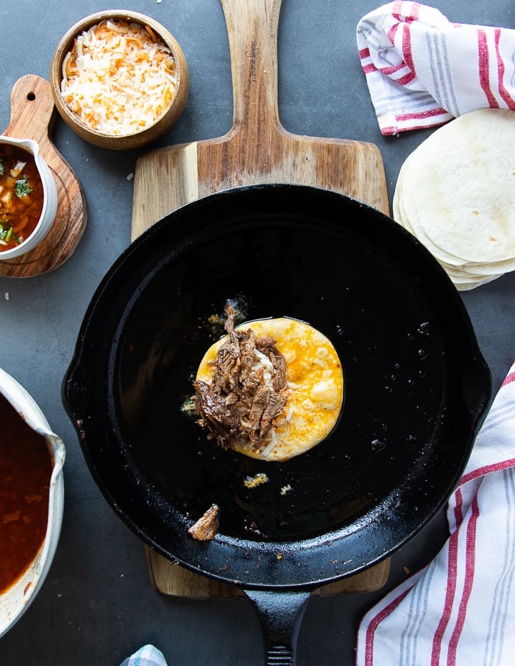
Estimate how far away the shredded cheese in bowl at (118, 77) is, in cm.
62.0
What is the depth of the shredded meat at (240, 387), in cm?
60.6
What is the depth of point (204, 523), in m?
0.611
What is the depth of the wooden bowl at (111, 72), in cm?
61.3
